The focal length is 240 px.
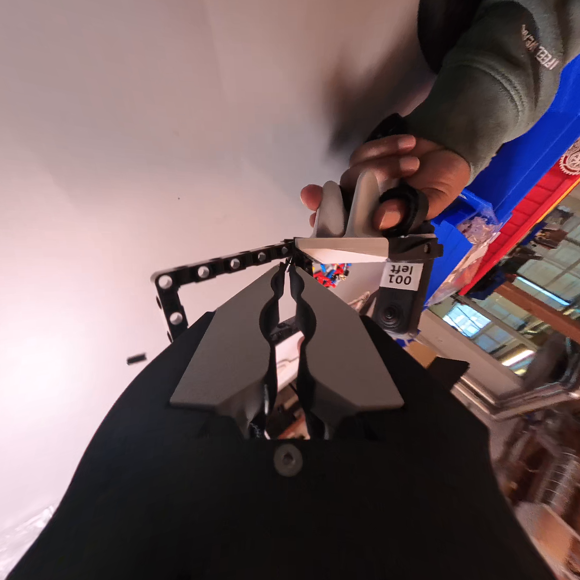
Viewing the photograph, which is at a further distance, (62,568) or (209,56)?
(209,56)

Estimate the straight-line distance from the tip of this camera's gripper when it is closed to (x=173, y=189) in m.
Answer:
0.09

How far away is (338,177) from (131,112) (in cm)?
18.4

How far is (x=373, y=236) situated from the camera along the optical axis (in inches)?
6.55

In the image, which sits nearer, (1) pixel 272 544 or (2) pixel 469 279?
(1) pixel 272 544

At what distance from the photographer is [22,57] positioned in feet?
0.30

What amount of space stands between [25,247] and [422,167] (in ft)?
0.86

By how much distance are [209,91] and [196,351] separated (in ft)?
0.46

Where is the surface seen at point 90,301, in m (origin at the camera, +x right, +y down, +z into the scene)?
(-0.137, 0.008, 0.167)

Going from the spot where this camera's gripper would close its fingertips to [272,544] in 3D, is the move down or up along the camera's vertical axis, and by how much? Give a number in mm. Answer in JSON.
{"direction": "down", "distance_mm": 56}

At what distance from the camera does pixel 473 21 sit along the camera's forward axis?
197 millimetres

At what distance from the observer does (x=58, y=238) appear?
5.22 inches

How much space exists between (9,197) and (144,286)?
8.7 centimetres

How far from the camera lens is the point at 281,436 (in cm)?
151.5

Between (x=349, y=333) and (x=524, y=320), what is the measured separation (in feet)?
20.78

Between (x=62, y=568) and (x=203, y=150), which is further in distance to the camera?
(x=203, y=150)

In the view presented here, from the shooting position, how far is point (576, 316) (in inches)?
192.86

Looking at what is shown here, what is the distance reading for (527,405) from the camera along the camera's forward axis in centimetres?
370.4

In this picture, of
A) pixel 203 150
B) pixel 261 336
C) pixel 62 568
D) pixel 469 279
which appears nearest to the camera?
pixel 62 568

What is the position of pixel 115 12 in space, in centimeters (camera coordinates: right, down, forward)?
(-7.0, -11.1, 9.8)

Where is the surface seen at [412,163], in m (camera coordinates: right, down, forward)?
(0.092, -0.094, 0.182)

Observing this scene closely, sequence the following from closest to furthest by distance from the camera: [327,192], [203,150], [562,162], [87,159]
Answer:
[87,159]
[203,150]
[327,192]
[562,162]

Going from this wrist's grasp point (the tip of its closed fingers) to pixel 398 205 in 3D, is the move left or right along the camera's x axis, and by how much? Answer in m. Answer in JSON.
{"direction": "right", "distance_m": 0.071}

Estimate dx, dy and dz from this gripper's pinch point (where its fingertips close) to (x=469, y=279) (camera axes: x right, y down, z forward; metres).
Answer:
(0.508, -0.016, 0.535)

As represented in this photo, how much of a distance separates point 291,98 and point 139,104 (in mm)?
96

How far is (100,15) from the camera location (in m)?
0.10

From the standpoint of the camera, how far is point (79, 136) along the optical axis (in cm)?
11.3
